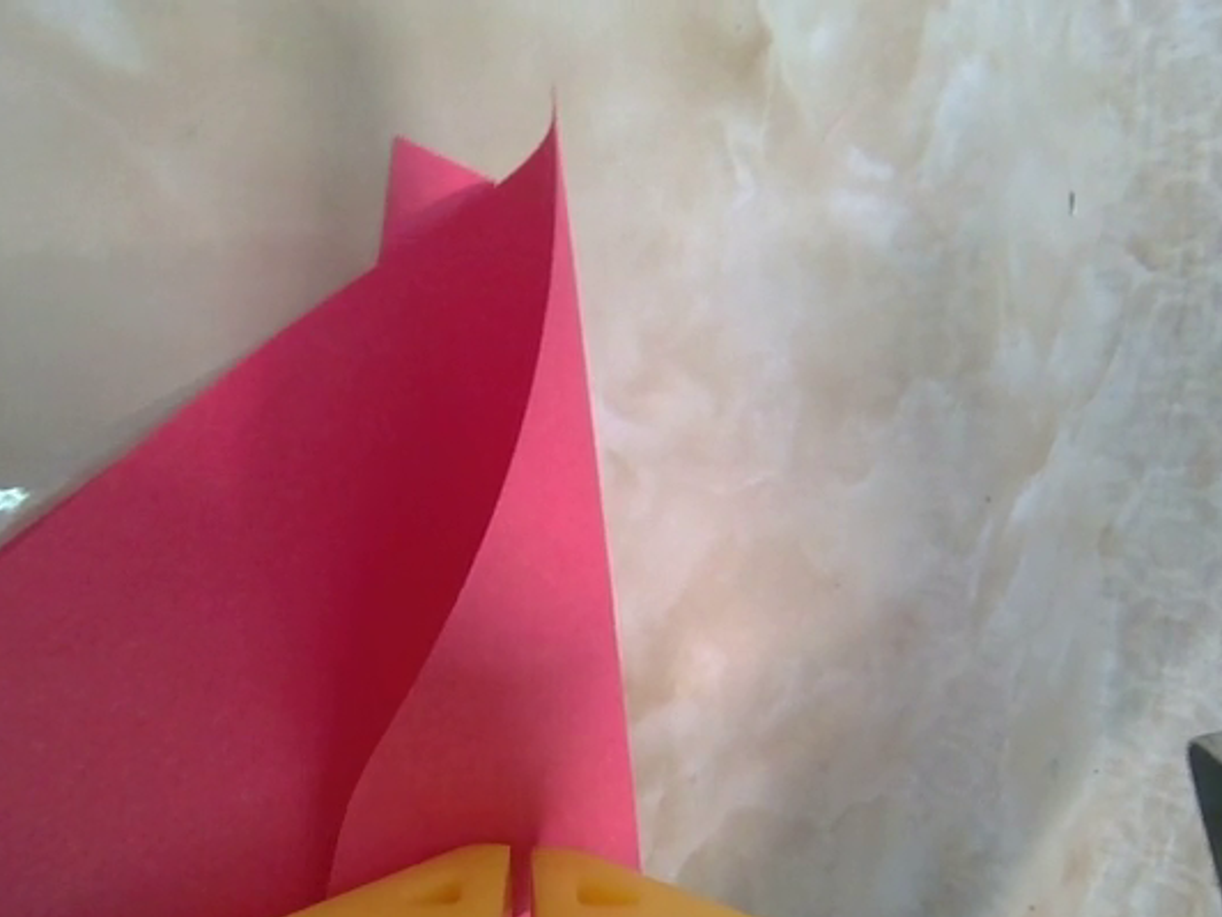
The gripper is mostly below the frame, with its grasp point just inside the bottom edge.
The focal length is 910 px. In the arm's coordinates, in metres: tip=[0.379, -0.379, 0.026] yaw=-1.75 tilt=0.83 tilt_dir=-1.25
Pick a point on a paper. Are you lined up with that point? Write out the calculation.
Paper: at (297, 656)
Where the gripper would land if it went straight down: (488, 872)
Error right in the image ≈ -0.023 m
Error up in the image ≈ 0.026 m
Image right, in the arm's axes = (cos(yaw), sin(yaw)) = (cos(-1.75), sin(-1.75)) = (-0.178, -0.984)
Image up, in the arm's axes = (-sin(yaw), cos(yaw)) = (0.984, -0.178)
Move = error right × image right + error up × image up = -0.023 × (-0.178, -0.984) + 0.026 × (0.984, -0.178) = (0.030, 0.018) m
Target = tip + move = (0.379, -0.379) + (0.030, 0.018) = (0.409, -0.361) m
Length of the move = √(0.030² + 0.018²) = 0.035 m
Lined up (within 0.02 m)? 0.035 ≥ 0.02, so no
